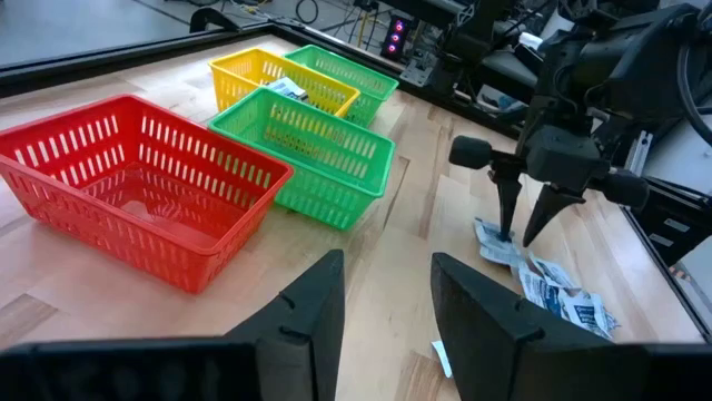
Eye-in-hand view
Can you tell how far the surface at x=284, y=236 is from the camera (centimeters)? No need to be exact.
Roughly 32 cm
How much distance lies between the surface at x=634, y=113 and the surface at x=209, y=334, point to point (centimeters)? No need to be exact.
Roughly 33 cm
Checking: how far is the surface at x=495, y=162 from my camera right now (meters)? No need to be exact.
Roughly 0.38 m
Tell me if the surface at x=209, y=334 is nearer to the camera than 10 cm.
Nope
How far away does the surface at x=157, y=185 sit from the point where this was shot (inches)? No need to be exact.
Roughly 12 in
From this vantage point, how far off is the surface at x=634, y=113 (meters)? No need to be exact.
Roughly 0.26 m
